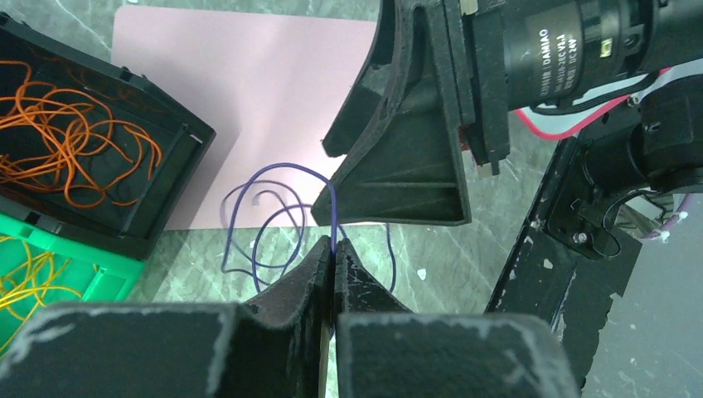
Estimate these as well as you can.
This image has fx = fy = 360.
**From this vantage point, how far off is the surface at [491, 189]? Reply in plain English.**
The distance from the camera to the surface at [491, 189] is 37.1 cm.

**For this photo, is the surface at [139, 356] or the surface at [182, 61] closer to the camera? Reply in plain English.**
Comparing how far the surface at [139, 356] and the surface at [182, 61] are from the camera, the nearer is the surface at [139, 356].

**farther from camera: the surface at [254, 230] than the surface at [511, 65]?**
yep

